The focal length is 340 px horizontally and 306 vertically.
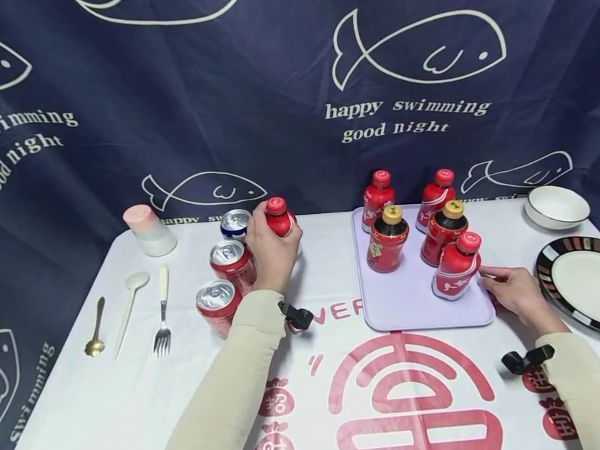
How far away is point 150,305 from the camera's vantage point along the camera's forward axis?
0.618 m

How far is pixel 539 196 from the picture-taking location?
627mm

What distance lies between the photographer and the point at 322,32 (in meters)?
0.419

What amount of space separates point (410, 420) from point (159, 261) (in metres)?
0.530

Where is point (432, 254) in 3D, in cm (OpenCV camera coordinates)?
(23.4, 5.9, 57.8)

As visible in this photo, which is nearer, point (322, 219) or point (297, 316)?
point (297, 316)

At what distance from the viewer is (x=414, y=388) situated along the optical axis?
474mm

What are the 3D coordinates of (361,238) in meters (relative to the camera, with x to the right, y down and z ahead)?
(0.125, 0.031, 0.669)

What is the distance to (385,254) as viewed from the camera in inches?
22.10

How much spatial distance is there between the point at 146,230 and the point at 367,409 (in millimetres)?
495

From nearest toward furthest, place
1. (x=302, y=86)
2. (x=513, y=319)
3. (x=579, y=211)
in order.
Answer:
(x=302, y=86) → (x=513, y=319) → (x=579, y=211)

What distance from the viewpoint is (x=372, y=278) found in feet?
1.995

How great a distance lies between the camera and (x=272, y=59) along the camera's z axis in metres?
0.435

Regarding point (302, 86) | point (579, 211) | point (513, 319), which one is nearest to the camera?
point (302, 86)

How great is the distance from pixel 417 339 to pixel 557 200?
0.417 meters

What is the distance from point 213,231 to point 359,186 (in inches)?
12.83

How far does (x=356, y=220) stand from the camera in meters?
0.698

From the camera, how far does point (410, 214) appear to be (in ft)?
2.315

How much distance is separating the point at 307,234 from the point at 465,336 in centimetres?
35.4

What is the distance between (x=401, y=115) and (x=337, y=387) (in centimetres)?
46.9

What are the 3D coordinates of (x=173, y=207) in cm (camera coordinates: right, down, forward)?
(-25.6, -3.9, 71.5)

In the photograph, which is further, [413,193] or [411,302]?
[413,193]

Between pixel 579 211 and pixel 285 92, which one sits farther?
pixel 579 211
